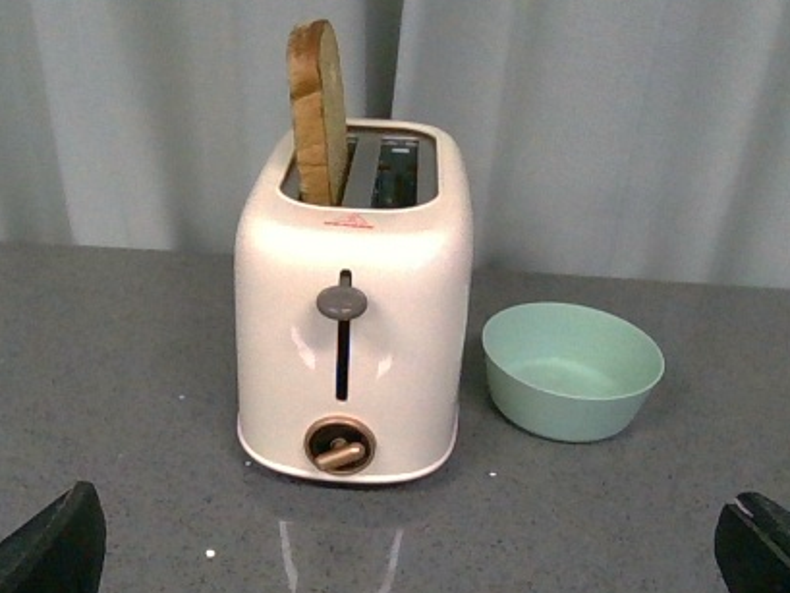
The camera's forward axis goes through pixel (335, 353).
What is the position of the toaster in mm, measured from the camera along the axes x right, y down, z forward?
(7, -28, 362)
